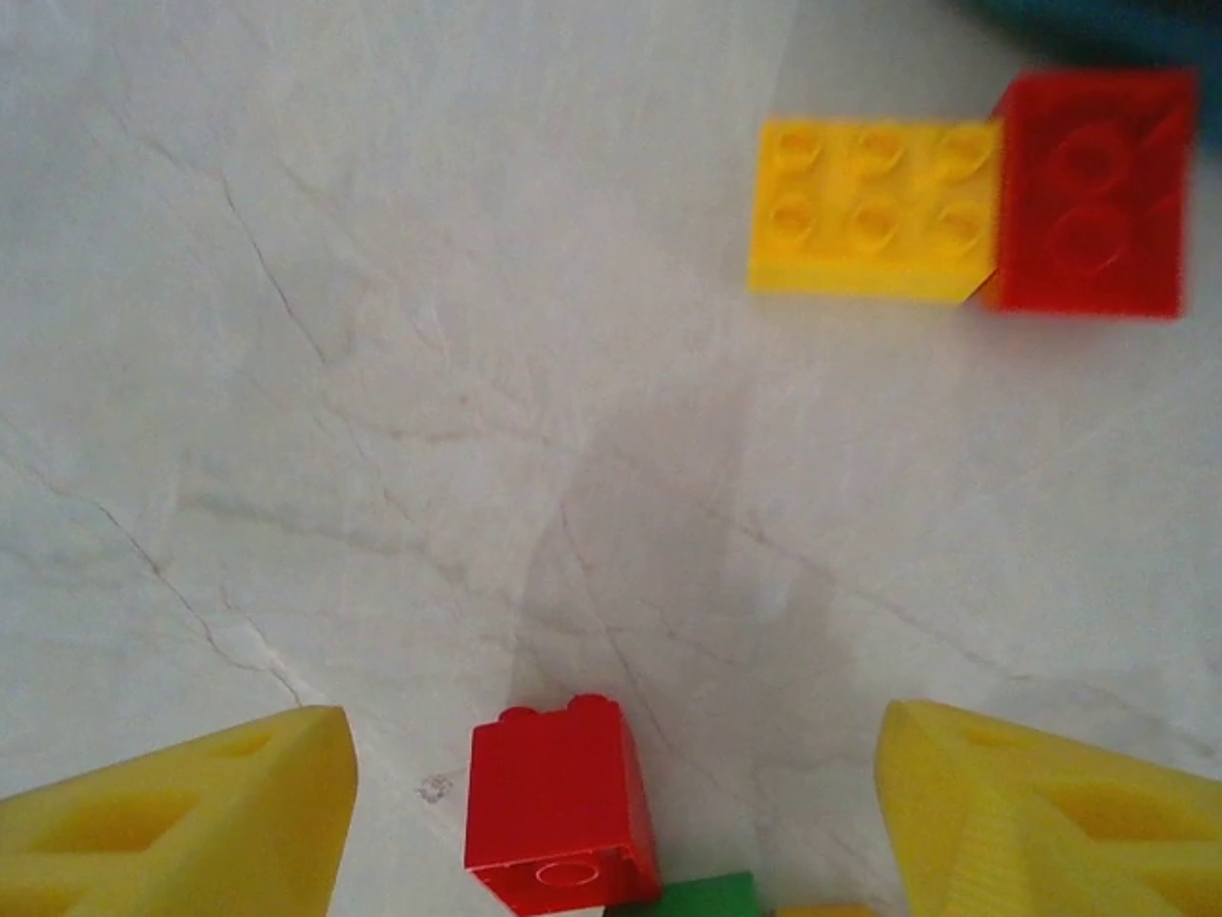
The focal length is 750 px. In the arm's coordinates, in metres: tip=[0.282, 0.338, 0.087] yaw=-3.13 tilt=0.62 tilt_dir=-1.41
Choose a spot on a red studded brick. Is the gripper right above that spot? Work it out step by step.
Red studded brick: pixel (550, 793)
Where the gripper would land: (650, 671)
Offset right in the image ≈ -0.018 m
Offset up in the image ≈ -0.020 m
Image right, in the arm's axes = (cos(yaw), sin(yaw)) = (cos(-3.13), sin(-3.13)) = (-1.000, -0.012)
Image up, in the arm's axes = (-sin(yaw), cos(yaw)) = (0.012, -1.000)
Move = offset right × image right + offset up × image up = -0.018 × (-1.000, -0.012) + (-0.020) × (0.012, -1.000) = (0.018, 0.020) m
New position = tip + move = (0.282, 0.338) + (0.018, 0.020) = (0.300, 0.358) m
Distance to move = √(0.018² + 0.020²) = 0.027 m
Lined up (within 0.02 m)? 0.027 ≥ 0.02, so no
